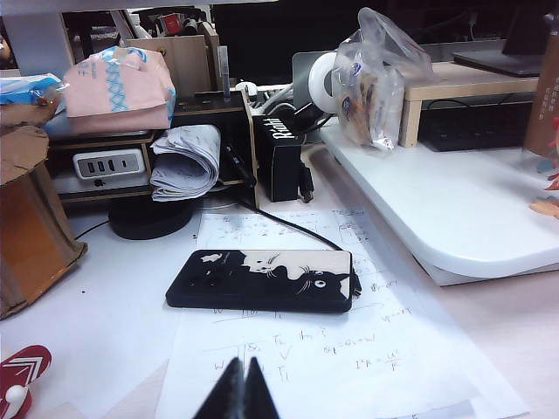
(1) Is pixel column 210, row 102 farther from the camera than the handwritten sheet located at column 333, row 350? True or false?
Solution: True
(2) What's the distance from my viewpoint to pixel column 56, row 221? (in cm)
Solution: It's 38.9 cm away.
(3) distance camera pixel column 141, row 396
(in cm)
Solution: Somewhere near 27.9 cm.
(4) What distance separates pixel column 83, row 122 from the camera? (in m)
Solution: Approximately 0.435 m.
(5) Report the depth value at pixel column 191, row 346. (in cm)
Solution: 31.9 cm or so.
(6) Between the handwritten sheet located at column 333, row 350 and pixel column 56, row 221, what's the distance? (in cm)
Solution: roughly 28.9 cm
